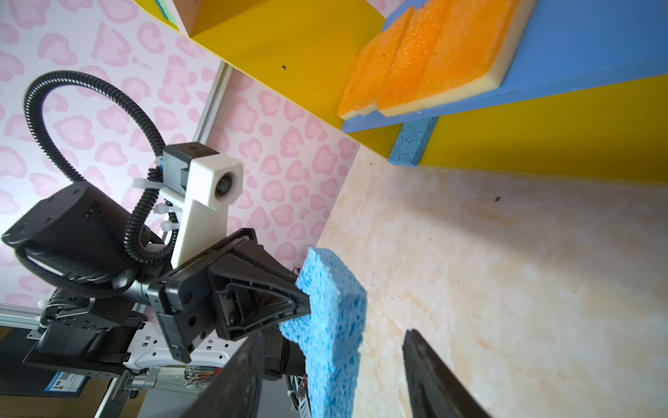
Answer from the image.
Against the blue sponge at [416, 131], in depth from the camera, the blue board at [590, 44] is closer.
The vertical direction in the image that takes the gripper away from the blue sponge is down.
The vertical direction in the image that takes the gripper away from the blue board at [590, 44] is down.
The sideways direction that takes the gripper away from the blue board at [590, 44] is left.
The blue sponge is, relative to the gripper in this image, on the right.
